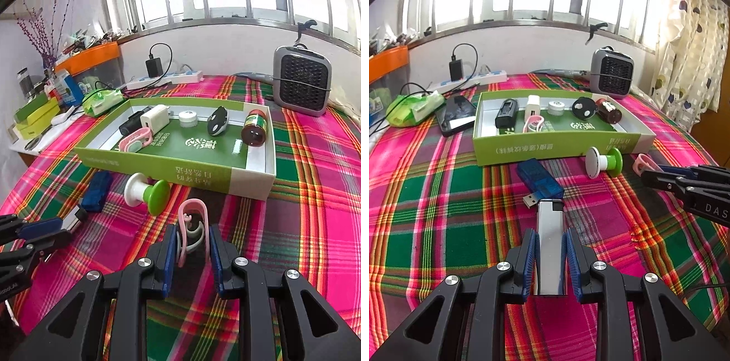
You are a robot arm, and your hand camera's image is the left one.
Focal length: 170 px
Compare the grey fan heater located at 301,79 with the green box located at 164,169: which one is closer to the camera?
The green box.
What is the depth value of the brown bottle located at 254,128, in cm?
About 18.2 cm.
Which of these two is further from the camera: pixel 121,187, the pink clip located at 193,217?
Pixel 121,187.
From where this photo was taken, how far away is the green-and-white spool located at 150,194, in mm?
About 137 mm.
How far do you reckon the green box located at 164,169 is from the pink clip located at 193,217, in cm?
About 5.9 cm.
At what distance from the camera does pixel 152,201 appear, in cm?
About 13.9 cm.
